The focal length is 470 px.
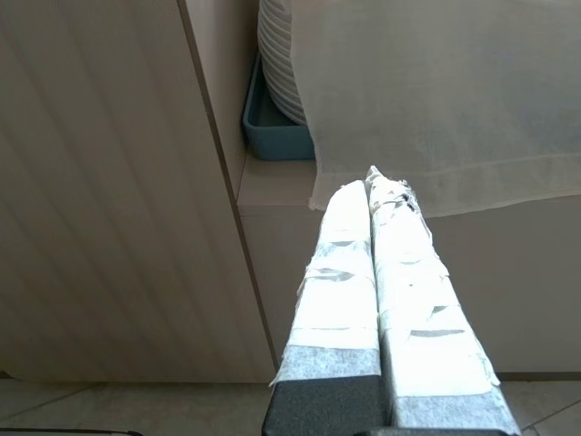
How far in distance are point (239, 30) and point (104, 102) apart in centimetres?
15.5

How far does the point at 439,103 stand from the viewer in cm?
38.4

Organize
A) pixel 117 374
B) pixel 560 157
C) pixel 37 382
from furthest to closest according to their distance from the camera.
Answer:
1. pixel 37 382
2. pixel 117 374
3. pixel 560 157

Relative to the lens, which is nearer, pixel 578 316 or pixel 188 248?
pixel 188 248

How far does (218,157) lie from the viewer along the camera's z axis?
0.387 m

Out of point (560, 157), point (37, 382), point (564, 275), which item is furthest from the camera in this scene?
point (37, 382)

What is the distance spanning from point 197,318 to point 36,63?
0.334 meters

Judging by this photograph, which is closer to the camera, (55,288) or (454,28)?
(454,28)

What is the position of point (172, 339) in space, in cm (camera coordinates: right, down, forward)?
(-14.9, 15.6, 61.7)

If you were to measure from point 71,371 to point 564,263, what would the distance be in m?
0.679

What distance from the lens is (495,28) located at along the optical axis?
35.7 cm

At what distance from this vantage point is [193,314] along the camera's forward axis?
56.7 centimetres

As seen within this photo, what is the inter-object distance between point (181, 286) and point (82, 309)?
14.3 centimetres

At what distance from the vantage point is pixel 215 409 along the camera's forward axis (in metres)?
0.729

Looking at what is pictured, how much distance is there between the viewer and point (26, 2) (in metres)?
0.305

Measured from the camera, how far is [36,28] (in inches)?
12.52

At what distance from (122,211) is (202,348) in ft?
0.859

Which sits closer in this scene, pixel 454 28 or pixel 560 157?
pixel 454 28

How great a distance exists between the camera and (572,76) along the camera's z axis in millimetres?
377

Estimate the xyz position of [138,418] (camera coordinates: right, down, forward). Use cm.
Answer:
(-22.9, 30.6, 73.5)

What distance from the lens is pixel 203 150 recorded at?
382 mm

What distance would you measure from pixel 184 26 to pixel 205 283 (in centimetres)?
28.7

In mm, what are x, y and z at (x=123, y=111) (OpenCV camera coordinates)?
(-123, -79, 361)
